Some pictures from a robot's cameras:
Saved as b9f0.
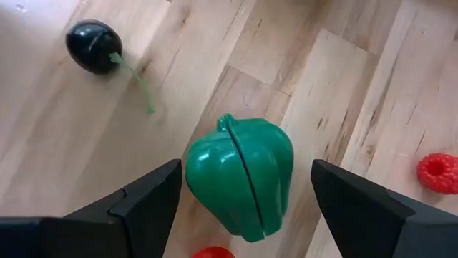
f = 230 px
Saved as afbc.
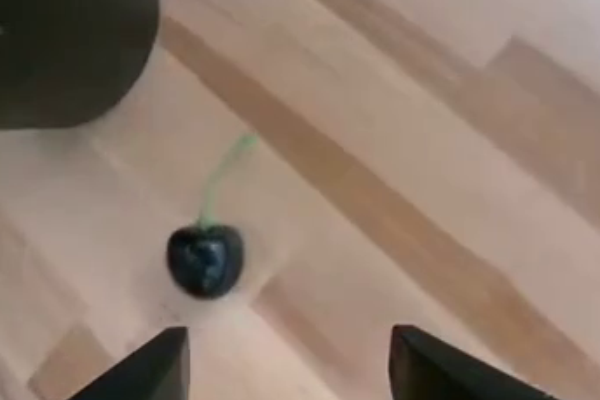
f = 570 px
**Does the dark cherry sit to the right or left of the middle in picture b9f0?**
left

